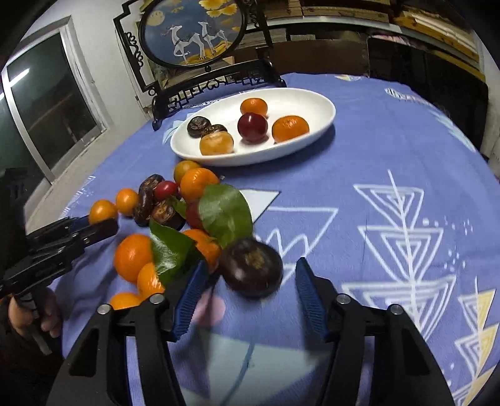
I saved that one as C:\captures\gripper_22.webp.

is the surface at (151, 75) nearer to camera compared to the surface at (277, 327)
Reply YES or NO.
NO

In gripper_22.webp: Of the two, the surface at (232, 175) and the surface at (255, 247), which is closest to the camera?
The surface at (255, 247), I think.

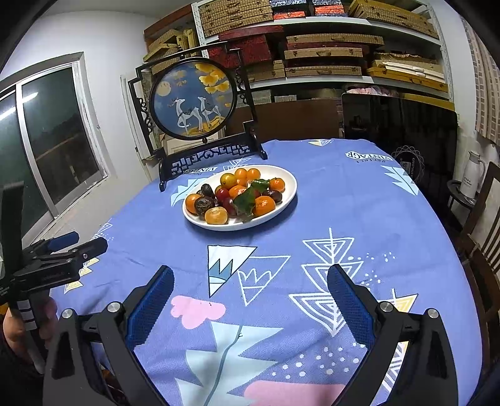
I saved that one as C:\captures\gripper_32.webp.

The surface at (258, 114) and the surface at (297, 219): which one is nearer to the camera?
The surface at (297, 219) is closer.

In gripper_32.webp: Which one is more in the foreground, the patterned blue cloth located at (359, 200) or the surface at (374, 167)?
Pretty sure it's the patterned blue cloth located at (359, 200).

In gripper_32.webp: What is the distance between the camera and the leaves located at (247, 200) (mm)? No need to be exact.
Roughly 344 mm.

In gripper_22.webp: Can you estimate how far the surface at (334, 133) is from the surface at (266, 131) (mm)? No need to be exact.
Looks like 103 mm.

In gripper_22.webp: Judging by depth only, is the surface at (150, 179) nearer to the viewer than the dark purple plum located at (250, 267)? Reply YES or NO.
NO

